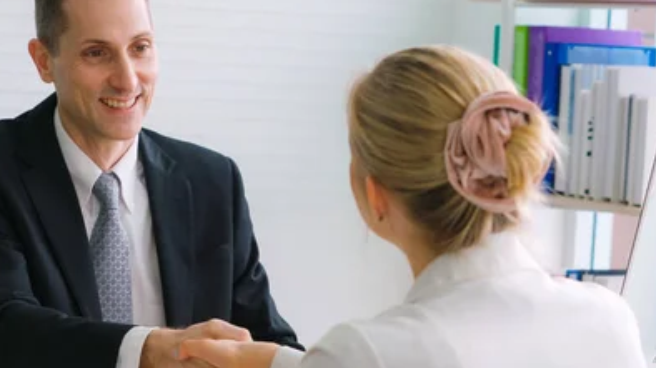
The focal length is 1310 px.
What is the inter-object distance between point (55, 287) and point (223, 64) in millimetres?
1795

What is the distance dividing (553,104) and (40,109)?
48.7 inches

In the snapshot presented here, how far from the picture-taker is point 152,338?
80.8 inches

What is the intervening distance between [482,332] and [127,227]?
47.7 inches

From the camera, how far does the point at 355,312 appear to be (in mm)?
4203

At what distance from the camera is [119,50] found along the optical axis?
2403mm

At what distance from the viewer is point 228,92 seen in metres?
3.98

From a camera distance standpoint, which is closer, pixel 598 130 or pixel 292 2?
pixel 598 130

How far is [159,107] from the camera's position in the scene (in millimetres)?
3898

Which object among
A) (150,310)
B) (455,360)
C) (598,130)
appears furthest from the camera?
(598,130)

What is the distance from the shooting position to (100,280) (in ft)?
7.64

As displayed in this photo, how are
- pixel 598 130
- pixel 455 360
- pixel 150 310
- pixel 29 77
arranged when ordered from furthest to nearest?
pixel 29 77, pixel 598 130, pixel 150 310, pixel 455 360

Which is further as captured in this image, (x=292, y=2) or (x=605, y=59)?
(x=292, y=2)

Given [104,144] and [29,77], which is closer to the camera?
[104,144]

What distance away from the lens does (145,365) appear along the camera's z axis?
2.06 meters

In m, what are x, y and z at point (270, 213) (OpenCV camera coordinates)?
(-0.18, 0.09, 4.05)

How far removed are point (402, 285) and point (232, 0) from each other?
1.07 meters

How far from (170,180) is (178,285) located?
217 millimetres

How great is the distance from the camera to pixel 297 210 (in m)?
4.09

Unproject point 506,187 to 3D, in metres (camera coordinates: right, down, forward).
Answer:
(0.19, 0.00, 1.40)

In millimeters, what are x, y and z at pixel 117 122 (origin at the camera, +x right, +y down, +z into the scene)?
(-384, -112, 2371)

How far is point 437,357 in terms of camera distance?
4.16 ft

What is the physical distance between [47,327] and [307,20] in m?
2.13
